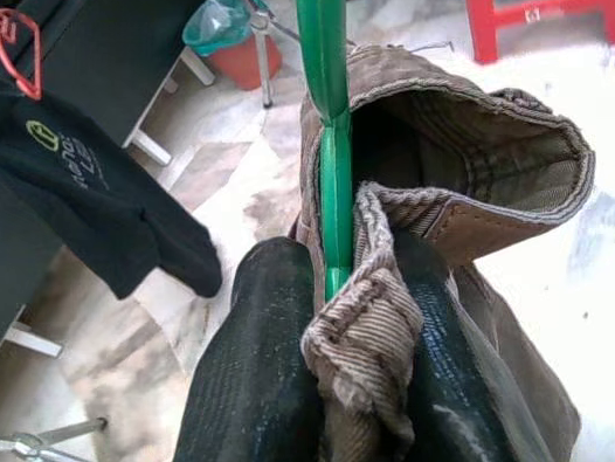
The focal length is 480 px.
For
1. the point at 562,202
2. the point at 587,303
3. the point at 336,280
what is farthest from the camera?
the point at 587,303

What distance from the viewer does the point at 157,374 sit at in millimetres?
1143

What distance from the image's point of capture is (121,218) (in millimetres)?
815

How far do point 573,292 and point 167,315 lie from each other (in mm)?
941

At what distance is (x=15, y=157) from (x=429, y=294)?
2.510 ft

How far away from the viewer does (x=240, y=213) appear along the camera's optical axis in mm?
1299

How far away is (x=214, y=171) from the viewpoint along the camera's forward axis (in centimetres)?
146.7

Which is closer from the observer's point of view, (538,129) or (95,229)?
(538,129)

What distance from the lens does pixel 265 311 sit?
0.064 meters

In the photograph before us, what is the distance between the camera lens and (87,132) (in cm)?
88.9

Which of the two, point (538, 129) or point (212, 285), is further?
point (212, 285)

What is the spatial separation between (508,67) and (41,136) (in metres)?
1.001

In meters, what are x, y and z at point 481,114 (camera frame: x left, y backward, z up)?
(-0.038, -0.103, 0.026)

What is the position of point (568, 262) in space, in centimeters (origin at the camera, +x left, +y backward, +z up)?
(-45.6, -81.9, -5.5)

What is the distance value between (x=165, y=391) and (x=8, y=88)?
72.2 centimetres

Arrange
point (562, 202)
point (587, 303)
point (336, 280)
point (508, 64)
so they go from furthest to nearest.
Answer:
1. point (508, 64)
2. point (587, 303)
3. point (562, 202)
4. point (336, 280)

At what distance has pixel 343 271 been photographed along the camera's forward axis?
0.075 metres

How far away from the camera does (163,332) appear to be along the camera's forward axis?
121.4cm

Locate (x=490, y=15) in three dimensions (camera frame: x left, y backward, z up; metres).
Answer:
(-0.411, -1.049, 0.484)

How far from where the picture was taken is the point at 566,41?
3.467 ft

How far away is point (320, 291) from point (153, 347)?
123.4 cm

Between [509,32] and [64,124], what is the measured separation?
40.78 inches

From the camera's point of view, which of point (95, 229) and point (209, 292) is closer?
point (95, 229)
